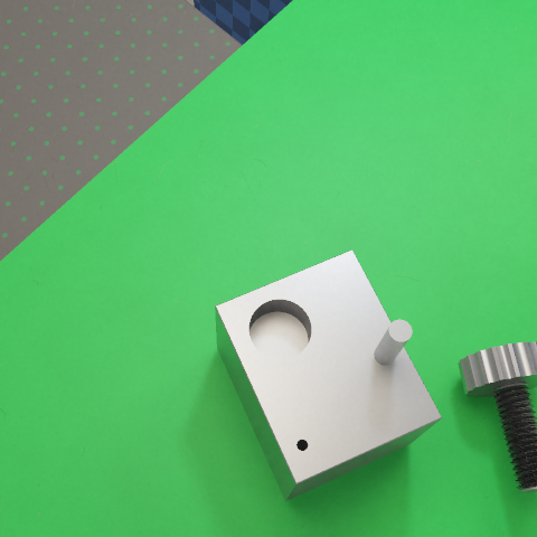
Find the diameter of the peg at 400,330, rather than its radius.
0.010 metres
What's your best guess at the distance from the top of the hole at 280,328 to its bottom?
0.020 metres
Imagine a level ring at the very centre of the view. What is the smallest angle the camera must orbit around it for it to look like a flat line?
68°
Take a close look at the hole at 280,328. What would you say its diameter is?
0.031 metres
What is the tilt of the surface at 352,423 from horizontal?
0°
